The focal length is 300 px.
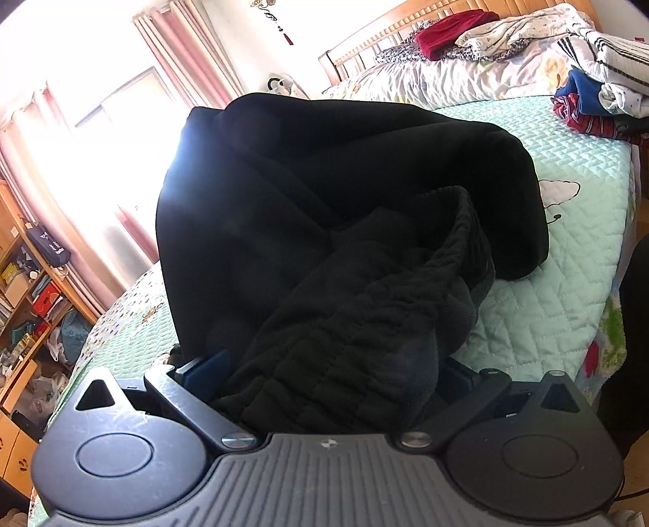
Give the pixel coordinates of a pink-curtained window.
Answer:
[81, 134]

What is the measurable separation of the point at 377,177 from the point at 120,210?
8.177 feet

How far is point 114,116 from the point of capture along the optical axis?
2.272m

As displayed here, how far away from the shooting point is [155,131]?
2.515 metres

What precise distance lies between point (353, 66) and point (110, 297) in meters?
2.437

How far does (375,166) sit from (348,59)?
76.01 inches

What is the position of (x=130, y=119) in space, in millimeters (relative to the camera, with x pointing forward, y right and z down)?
(2362, -2088, -1700)

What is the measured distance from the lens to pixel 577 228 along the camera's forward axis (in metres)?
0.190

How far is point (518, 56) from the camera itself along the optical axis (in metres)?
0.495

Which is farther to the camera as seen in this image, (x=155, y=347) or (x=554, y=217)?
(x=155, y=347)

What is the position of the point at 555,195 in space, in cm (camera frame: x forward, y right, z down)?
(23.4, 23.2, -8.6)

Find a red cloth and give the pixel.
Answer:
(450, 28)

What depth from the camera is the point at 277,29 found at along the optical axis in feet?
5.830

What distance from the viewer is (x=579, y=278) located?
16.0 cm

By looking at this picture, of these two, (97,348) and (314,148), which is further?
(97,348)

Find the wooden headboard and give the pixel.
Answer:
(365,44)

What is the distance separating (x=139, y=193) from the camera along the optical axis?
215.0cm

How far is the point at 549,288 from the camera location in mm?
172

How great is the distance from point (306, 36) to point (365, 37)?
0.672 metres

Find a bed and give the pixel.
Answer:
[568, 251]

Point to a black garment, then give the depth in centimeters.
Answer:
[324,211], 17.3 centimeters

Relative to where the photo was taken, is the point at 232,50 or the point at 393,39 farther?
the point at 232,50
